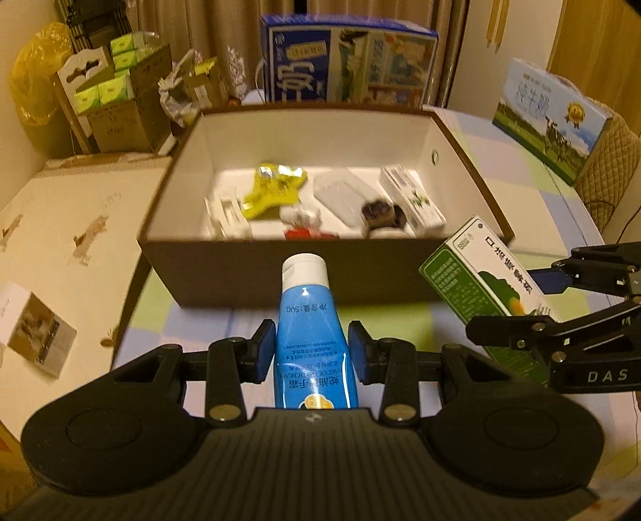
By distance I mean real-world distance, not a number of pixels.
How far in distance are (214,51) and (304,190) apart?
4.953 feet

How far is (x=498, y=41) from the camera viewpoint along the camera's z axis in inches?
28.46

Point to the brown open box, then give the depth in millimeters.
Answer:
(256,277), 265 millimeters

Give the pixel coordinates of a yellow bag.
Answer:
[35, 72]

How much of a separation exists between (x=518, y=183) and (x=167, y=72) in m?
1.368

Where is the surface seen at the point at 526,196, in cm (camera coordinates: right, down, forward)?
(41.4, -11.1, 46.6)

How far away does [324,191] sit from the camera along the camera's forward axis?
436 millimetres

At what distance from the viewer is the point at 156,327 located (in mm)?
297

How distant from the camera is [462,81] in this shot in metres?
1.151

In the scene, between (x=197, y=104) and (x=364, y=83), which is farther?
(x=197, y=104)

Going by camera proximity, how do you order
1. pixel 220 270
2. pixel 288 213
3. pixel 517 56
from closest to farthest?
pixel 220 270 → pixel 288 213 → pixel 517 56

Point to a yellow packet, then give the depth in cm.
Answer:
(272, 188), 41.0 cm

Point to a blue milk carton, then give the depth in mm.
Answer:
(348, 60), 390 mm

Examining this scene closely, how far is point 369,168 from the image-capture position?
1.546ft

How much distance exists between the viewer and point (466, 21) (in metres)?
0.967

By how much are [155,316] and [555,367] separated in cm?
35.9

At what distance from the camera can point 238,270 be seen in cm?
25.6

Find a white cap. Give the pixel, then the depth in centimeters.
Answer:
(305, 271), 16.3 centimeters

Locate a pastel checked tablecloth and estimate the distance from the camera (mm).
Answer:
(533,192), 473 mm

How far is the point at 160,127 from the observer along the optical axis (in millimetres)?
1069

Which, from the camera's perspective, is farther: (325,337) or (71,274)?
(71,274)

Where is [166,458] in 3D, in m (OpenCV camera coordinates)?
(-0.028, 0.039, 0.042)

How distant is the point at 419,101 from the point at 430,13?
106.5 centimetres
